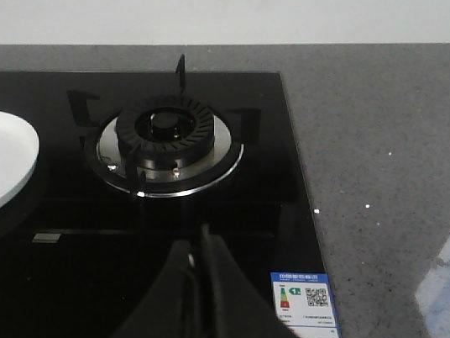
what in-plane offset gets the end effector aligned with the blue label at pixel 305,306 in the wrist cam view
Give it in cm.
8.4 centimetres to the right, 14.9 centimetres down.

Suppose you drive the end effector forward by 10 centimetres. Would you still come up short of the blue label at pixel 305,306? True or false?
True.

